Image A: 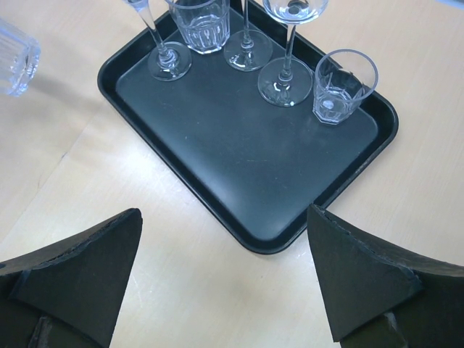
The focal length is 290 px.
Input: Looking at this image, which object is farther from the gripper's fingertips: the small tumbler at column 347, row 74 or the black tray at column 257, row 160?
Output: The small tumbler.
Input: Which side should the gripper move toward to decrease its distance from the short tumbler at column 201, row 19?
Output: Left.
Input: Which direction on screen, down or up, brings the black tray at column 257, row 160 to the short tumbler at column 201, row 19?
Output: Up.
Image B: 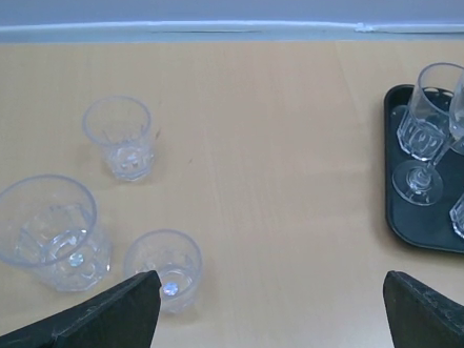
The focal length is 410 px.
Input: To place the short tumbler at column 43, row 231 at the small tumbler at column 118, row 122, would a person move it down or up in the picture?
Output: Up.
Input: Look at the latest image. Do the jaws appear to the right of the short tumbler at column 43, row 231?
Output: Yes.
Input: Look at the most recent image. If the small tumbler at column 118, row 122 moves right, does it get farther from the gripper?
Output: No.
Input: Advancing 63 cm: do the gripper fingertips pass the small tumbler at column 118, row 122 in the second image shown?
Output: Yes.
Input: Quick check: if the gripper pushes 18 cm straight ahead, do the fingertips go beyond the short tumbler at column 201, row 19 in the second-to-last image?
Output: No.
